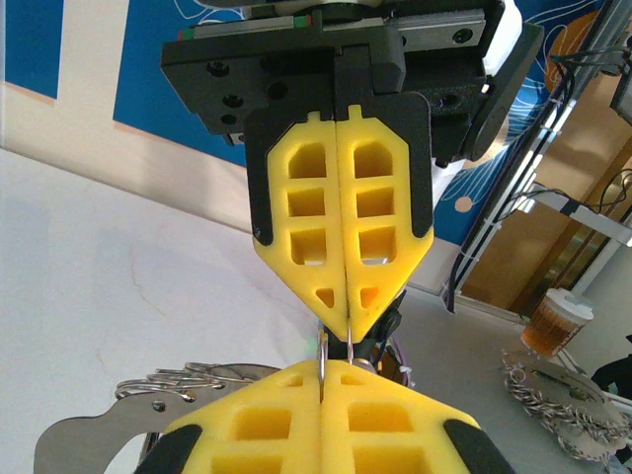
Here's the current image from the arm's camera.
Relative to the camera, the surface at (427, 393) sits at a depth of 0.583 m.
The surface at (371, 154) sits 0.110 m from the camera.
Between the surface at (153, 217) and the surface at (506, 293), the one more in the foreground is the surface at (153, 217).
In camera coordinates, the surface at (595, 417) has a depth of 0.611 m.
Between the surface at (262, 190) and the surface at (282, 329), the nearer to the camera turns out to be the surface at (262, 190).
